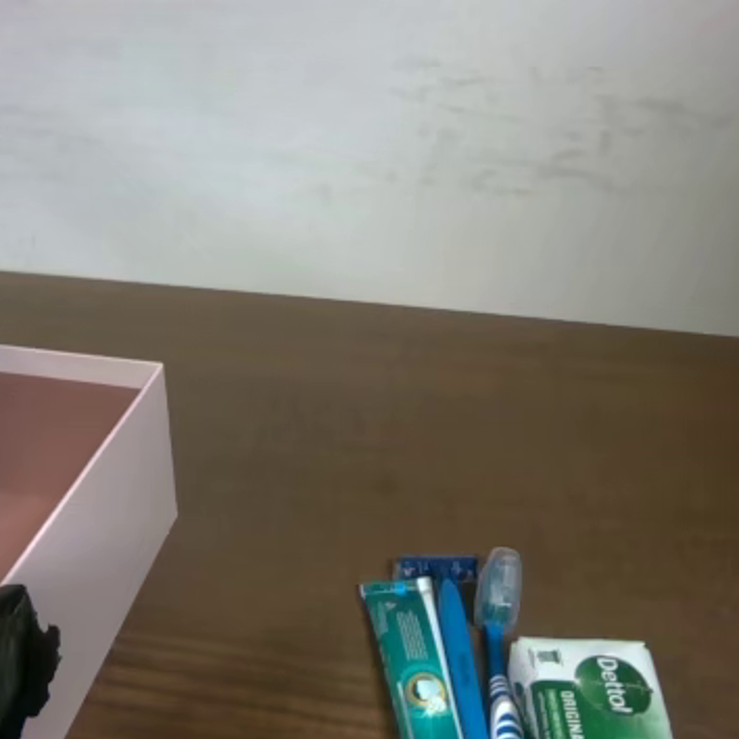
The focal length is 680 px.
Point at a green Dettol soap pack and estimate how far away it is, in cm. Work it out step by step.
Position in the image: (585, 679)
Edges: (516, 694), (660, 694)
Size in the image = 660 - 516 = 144 px
Real size ≈ 5.2 cm
Distance from the camera = focal length · real size / size in the image = 680 · 5.2 / 144 = 24.6 cm
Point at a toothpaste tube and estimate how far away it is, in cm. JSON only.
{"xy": [399, 602], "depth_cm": 30.5}
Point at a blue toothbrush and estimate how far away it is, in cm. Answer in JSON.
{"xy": [502, 575], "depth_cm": 30.6}
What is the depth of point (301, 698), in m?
0.27
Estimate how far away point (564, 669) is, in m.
0.26
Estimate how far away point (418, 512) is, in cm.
37.9
